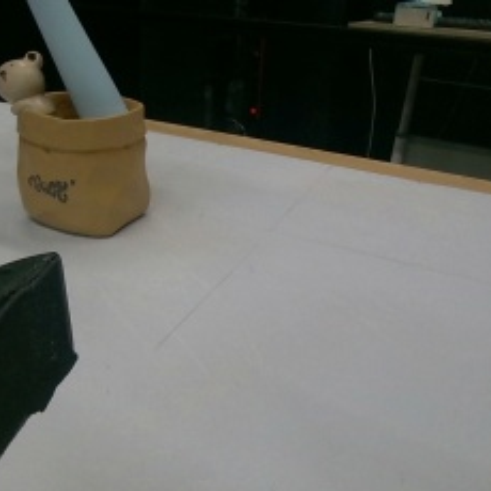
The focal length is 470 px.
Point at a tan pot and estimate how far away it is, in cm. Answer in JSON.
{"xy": [80, 167], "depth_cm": 27.4}
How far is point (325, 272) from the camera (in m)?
0.275
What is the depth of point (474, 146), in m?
1.577
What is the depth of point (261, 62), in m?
1.898
